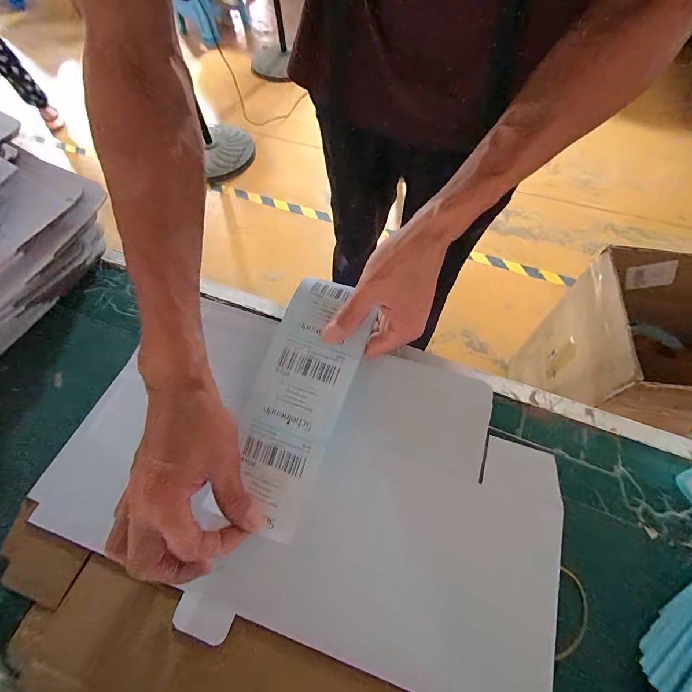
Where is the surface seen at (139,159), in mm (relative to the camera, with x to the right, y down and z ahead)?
(-154, -139, 270)

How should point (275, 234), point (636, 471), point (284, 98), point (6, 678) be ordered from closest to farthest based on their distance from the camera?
point (6, 678), point (636, 471), point (275, 234), point (284, 98)

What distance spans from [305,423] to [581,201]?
167.5cm

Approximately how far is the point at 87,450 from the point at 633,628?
0.49 metres

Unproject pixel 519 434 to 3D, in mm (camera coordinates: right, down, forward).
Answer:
(167, 85, 347)

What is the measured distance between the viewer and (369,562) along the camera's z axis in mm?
336

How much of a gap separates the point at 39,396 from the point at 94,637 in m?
0.24

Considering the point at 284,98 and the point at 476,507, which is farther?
the point at 284,98

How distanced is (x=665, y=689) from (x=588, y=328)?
24.72 inches

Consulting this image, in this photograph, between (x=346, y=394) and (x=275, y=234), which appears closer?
(x=346, y=394)

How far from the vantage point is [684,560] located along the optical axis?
291 mm

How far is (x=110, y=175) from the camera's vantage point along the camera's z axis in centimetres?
27.6

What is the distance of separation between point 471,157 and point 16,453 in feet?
1.67

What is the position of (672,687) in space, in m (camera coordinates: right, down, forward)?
(0.222, 0.233, 0.246)

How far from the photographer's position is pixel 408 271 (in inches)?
11.58

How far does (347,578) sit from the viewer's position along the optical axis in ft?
1.09

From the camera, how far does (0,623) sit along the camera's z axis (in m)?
0.28

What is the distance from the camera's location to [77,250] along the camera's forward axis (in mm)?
389

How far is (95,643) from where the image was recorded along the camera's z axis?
26.6 cm

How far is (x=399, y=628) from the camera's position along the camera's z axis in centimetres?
30.3

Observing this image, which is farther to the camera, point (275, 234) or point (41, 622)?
point (275, 234)

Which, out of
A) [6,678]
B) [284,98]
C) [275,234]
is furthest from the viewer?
[284,98]

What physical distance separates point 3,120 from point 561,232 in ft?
5.38
